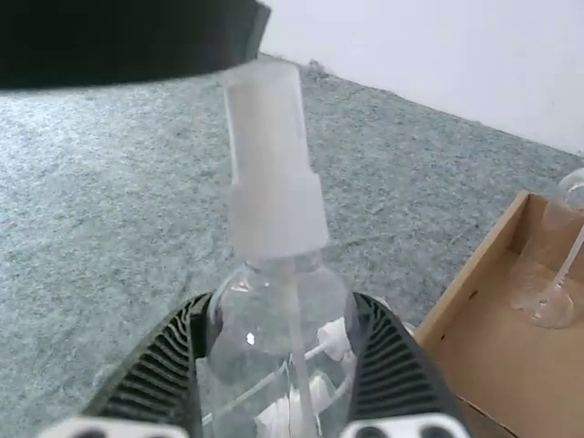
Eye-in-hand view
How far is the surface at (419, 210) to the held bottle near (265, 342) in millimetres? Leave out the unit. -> 350
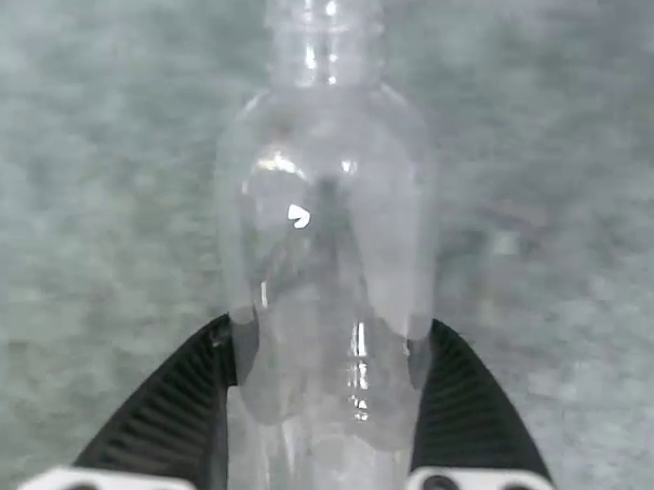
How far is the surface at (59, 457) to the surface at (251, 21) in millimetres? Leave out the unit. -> 135
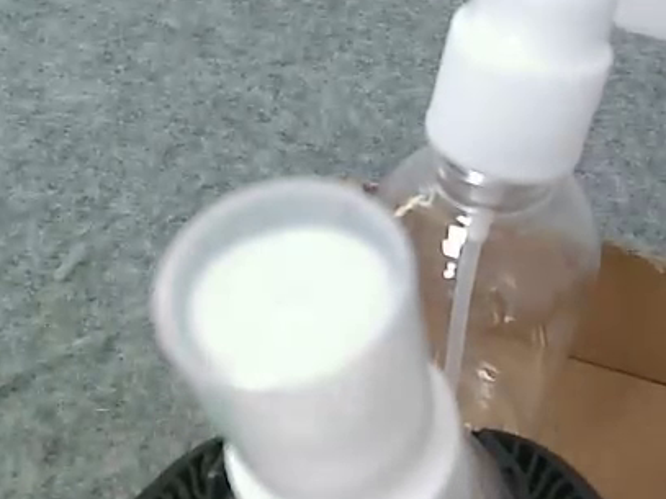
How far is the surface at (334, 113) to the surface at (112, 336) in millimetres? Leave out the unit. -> 155
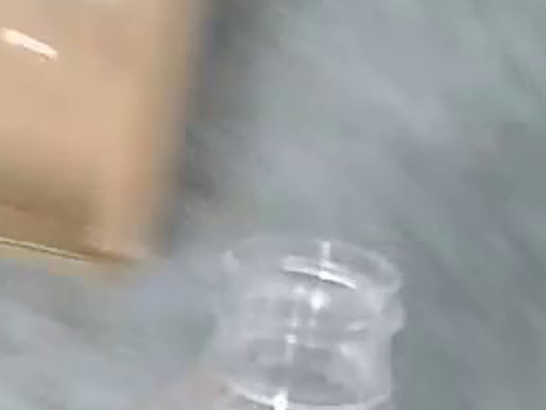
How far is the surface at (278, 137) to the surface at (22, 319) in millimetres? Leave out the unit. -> 78
